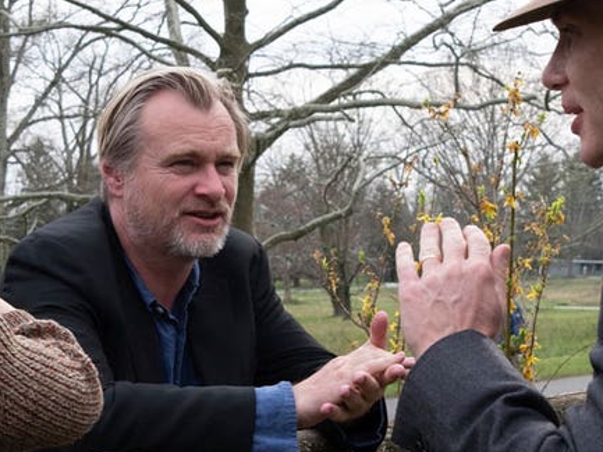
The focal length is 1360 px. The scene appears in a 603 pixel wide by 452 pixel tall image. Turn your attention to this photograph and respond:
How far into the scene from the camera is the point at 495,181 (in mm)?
5004

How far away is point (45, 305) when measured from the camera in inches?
99.3

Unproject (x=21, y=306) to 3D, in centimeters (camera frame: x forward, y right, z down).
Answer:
(253, -52, 15)

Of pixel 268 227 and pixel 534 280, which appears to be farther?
pixel 268 227

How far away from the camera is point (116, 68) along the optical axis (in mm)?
23970

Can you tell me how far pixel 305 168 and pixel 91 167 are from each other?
4.22 meters

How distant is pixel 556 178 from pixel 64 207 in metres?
10.7

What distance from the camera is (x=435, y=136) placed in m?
14.0

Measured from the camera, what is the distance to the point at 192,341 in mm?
2810

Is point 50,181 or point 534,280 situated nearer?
point 534,280

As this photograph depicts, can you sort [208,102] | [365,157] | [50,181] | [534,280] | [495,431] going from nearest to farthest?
[495,431], [208,102], [534,280], [365,157], [50,181]

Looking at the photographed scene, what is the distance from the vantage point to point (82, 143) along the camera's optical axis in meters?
24.8

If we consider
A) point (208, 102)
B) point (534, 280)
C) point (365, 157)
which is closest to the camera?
point (208, 102)

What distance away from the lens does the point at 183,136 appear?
290cm

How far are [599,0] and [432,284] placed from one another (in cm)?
45

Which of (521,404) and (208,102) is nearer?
(521,404)

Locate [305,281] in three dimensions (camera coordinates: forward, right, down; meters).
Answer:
(44.41, 0.14, 1.82)

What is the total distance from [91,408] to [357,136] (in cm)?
2067

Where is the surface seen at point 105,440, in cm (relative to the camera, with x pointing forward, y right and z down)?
(230, -33, 36)

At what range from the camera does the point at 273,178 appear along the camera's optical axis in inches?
1026

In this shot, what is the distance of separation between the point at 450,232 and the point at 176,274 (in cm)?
106

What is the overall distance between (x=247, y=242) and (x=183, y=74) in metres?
0.39

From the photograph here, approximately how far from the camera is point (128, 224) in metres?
2.79
